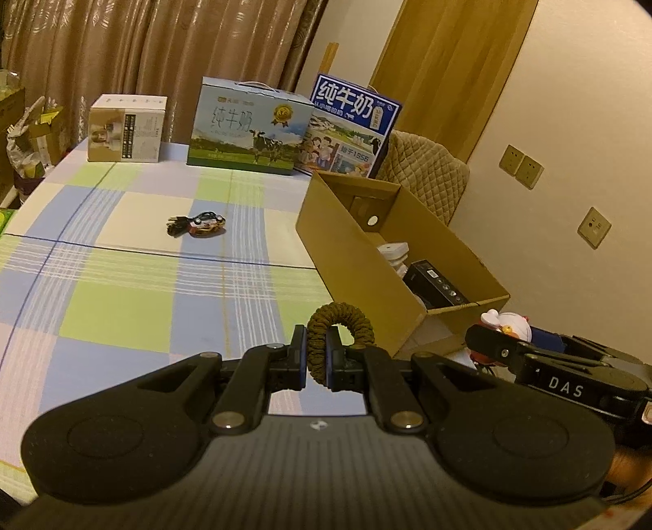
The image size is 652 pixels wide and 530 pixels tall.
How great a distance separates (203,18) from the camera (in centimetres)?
104.1

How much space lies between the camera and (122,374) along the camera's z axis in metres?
0.257

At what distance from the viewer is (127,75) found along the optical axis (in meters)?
1.060

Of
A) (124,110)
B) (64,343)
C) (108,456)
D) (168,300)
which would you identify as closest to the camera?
(108,456)

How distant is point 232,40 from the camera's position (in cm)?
117.2

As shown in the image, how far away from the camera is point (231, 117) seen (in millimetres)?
607

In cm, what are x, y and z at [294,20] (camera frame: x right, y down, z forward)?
(-11.8, -115.3, 113.1)

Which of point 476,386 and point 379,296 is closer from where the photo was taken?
point 476,386

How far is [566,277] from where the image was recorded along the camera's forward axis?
650 mm

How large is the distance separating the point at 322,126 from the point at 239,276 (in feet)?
1.576

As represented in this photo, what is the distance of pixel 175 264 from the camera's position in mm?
410

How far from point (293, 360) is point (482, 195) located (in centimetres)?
107.2

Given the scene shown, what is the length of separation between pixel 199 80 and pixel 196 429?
1.652 meters

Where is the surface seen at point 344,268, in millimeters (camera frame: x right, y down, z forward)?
(37, 13, 431)

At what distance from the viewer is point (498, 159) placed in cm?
88.6

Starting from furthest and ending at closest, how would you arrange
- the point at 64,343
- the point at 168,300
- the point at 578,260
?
the point at 578,260 > the point at 168,300 > the point at 64,343

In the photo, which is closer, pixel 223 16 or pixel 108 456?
pixel 108 456

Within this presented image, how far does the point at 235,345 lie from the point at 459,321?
0.920 feet

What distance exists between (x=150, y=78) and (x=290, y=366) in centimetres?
162.1

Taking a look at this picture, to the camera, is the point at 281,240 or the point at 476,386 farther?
the point at 281,240

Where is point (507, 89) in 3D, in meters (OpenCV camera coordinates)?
(0.678, -0.610, 0.811)

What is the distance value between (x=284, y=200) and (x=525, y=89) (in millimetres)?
910

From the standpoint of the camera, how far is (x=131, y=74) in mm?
1062
